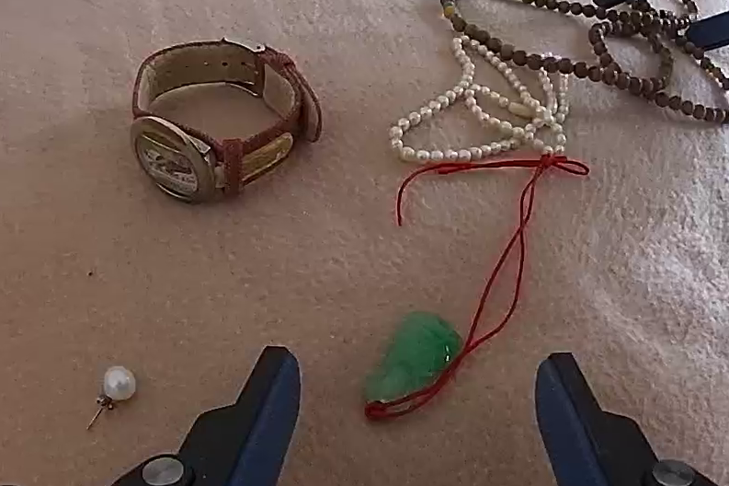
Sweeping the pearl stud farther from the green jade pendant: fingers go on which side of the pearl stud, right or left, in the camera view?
right
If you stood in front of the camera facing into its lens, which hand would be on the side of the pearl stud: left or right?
right
